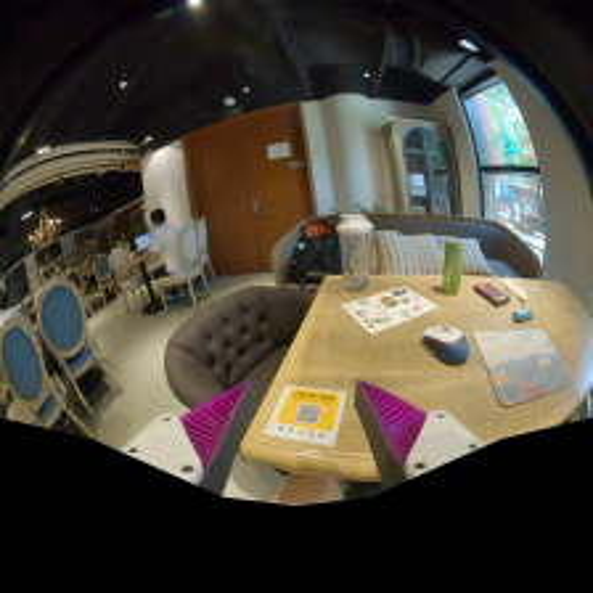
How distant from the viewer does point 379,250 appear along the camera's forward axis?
139.0cm

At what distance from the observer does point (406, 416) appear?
9.6 cm

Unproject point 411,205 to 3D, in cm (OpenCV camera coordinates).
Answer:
(134.5, -106.6, 233.0)

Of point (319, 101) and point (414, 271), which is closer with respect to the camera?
point (414, 271)

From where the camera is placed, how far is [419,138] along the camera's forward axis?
1.991 meters

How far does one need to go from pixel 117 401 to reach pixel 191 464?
1.880 metres

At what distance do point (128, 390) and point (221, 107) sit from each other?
381.5 cm

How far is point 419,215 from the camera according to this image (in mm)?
1452

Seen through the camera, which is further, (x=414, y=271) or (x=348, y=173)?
(x=348, y=173)

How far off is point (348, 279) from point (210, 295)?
2.580 meters

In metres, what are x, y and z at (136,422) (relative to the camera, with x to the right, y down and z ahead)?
(-1.037, 0.815, 1.035)

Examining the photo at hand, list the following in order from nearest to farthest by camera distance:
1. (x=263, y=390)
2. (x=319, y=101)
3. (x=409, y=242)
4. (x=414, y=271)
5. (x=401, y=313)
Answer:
(x=401, y=313) → (x=263, y=390) → (x=414, y=271) → (x=409, y=242) → (x=319, y=101)

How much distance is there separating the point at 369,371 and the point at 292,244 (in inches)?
51.53

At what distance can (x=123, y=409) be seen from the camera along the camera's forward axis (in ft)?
3.687

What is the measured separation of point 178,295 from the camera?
284.8cm

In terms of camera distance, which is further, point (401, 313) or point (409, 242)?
point (409, 242)

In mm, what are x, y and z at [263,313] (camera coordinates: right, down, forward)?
(-135, 71, 926)

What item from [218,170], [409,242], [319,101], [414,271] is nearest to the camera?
[414,271]

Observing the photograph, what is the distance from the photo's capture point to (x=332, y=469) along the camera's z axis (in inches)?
8.89

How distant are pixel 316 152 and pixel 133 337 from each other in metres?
3.219

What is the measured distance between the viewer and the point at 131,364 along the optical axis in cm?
162.2

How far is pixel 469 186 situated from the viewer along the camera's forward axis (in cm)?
186.9

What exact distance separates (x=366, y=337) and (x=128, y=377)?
1.943 metres
